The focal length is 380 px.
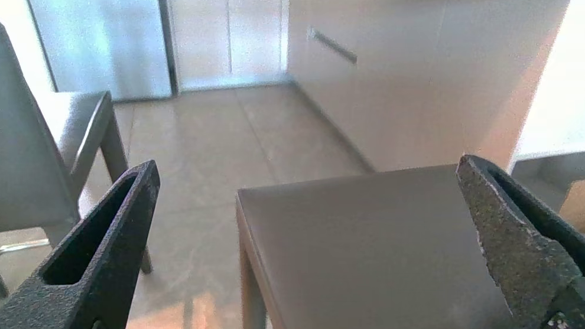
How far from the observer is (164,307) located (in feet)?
3.515

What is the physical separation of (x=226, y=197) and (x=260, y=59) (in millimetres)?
1160

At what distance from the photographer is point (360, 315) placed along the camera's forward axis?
1.279ft

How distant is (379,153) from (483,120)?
0.549 m

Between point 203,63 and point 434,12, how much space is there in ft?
5.155

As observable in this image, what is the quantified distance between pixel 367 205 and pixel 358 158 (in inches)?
45.57

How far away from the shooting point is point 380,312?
15.48 inches

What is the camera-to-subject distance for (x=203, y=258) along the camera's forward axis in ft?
4.103

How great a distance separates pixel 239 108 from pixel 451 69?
5.346 ft

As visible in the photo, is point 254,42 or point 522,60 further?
point 254,42

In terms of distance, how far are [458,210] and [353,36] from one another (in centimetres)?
115.9

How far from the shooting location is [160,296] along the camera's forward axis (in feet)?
3.626

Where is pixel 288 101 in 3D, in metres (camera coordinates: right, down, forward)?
(-0.024, -0.424, 2.571)

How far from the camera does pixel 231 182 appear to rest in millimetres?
1679

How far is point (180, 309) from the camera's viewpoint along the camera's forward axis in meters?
1.065

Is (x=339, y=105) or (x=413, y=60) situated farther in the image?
(x=339, y=105)

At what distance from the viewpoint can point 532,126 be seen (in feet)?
2.701

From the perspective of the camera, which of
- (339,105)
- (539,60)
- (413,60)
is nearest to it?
(539,60)

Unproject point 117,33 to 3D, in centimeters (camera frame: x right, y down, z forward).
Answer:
(-94.2, -70.8, 204.2)

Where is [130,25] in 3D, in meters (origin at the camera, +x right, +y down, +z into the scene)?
(-0.872, -0.752, 2.044)

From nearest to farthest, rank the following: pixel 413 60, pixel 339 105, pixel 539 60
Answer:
pixel 539 60
pixel 413 60
pixel 339 105

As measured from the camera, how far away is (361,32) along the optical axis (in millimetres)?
1479

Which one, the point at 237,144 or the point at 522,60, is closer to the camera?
the point at 522,60
